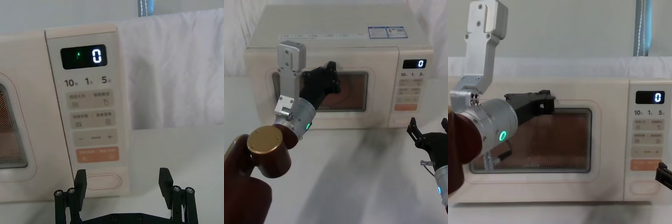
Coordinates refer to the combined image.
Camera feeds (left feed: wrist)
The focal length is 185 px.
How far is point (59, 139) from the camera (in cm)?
24.7
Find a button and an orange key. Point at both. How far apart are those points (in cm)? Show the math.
Button: pixel (103, 181), depth: about 26.8 cm
Orange key: pixel (98, 154), depth: about 25.2 cm
Difference across the image: about 4.3 cm
Depth difference = 26.8 - 25.2 = 1.6 cm
Total distance = sqrt(difference across the image^2 + depth difference^2) = sqrt(4.3^2 + 1.6^2) = 4.6 cm
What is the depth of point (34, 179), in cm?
27.1
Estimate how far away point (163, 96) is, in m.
0.57
